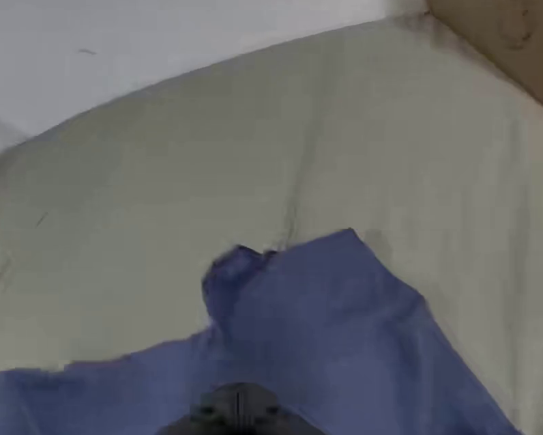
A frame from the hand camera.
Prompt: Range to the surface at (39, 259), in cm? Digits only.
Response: 54.5

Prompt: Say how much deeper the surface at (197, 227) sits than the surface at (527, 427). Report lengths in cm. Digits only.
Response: 26.8

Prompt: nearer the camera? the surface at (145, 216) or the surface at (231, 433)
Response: surface at (231, 433)

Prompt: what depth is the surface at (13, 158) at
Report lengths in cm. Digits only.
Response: 100.7

